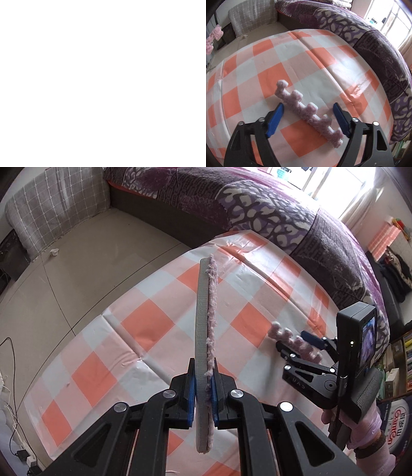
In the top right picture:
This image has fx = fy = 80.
quick q: the orange-and-white tablecloth at (270, 77) under 0.2 meters from the cam? (Y/N)
=> Y
Nearer to camera: pixel (341, 98), or pixel (284, 55)?
=> Pixel (341, 98)
Check whether the distance from the camera to pixel (306, 109) is below 0.2 meters. (Y/N)
=> Y
How far do you reckon pixel (284, 55) is from the orange-and-white tablecloth at (270, 77) (m)? No need to be exact.
=> 0.06 meters
For this image, is the camera closer to pixel (330, 122) or not, when compared with pixel (324, 104)? (Y/N)
=> Y
If I drew a straight line from pixel (348, 45) to pixel (341, 98), how long would it be (m)? No need to be exact.
=> 0.21 meters
pixel (313, 99) or pixel (348, 45) nearer to camera
=> Pixel (313, 99)
Estimate the distance that separates pixel (330, 122) and pixel (324, 104). I need it in m. No need to be exact.
=> 0.03 meters
